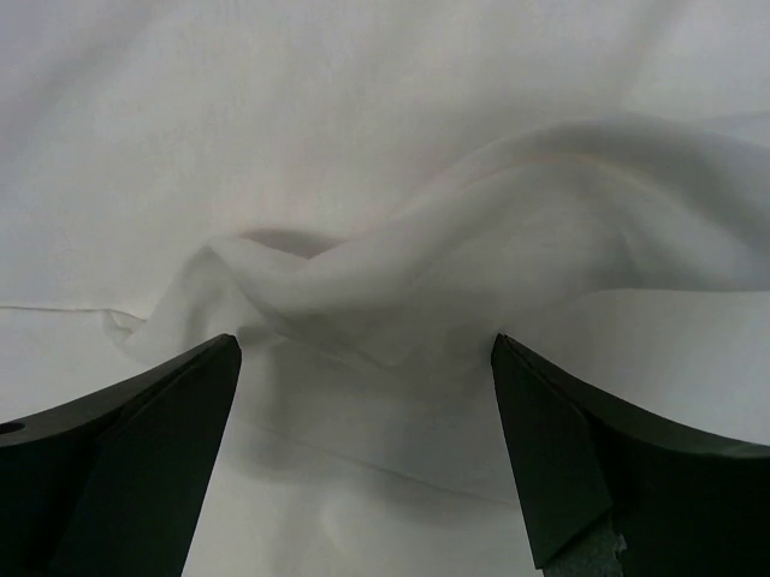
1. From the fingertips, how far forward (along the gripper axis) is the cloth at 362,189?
1.4in
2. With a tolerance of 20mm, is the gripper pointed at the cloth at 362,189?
No
